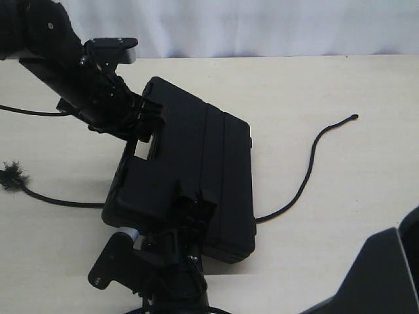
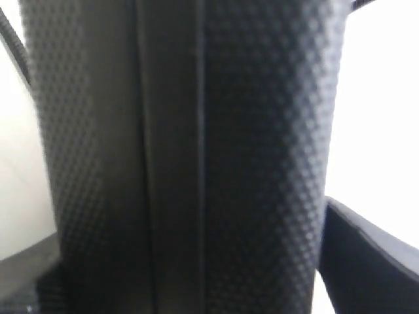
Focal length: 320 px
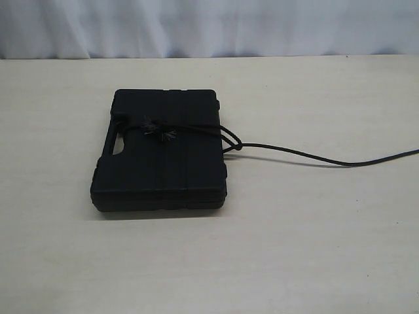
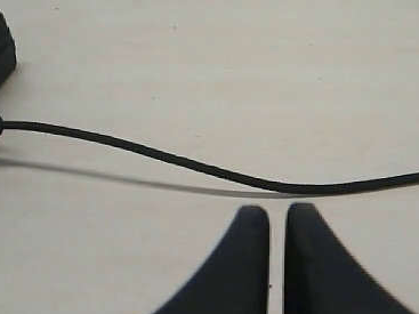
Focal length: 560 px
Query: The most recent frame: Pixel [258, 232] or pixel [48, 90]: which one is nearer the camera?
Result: Pixel [258, 232] is closer.
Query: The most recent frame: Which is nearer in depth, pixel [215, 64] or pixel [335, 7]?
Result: Pixel [215, 64], by the look of it.
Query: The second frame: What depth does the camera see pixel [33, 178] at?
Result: Somewhere near 17.0cm.
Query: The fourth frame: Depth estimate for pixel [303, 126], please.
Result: Maybe 46.6cm.
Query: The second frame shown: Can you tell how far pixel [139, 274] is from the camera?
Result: 5.9cm or so.
